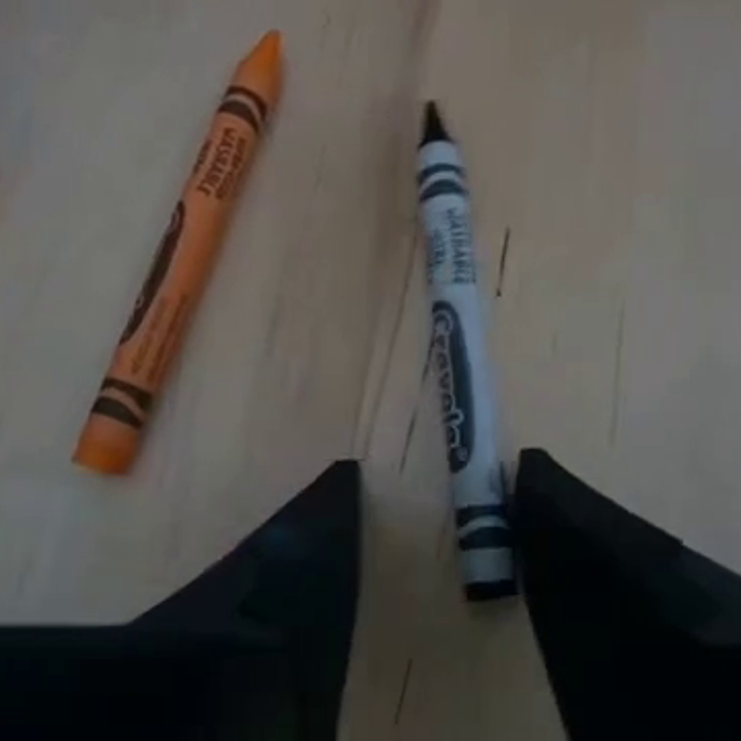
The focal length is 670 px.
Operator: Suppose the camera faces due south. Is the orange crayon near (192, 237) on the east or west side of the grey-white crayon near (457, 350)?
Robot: east
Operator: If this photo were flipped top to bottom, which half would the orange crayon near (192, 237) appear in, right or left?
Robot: left
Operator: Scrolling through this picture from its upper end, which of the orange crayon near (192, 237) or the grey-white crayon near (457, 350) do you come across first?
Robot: the orange crayon
